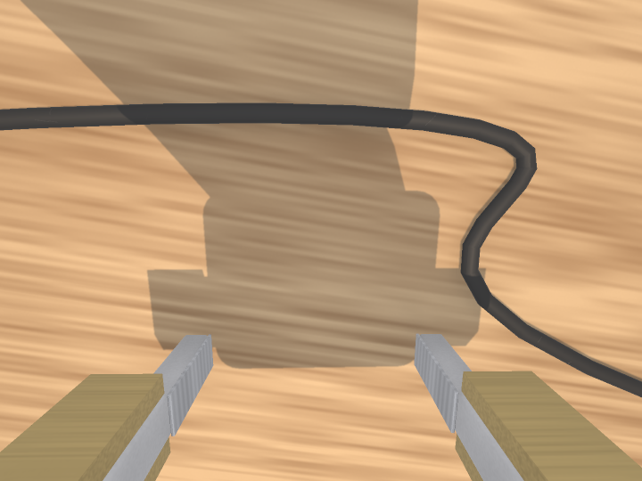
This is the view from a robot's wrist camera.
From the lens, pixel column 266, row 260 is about 12.2 centimetres away.
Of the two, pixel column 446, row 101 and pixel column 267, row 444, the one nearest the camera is pixel column 446, row 101.
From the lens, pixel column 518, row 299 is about 12.8 centimetres away.
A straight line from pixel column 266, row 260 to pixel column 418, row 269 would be 6.2 centimetres long.
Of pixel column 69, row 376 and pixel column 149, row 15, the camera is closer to pixel column 149, row 15.
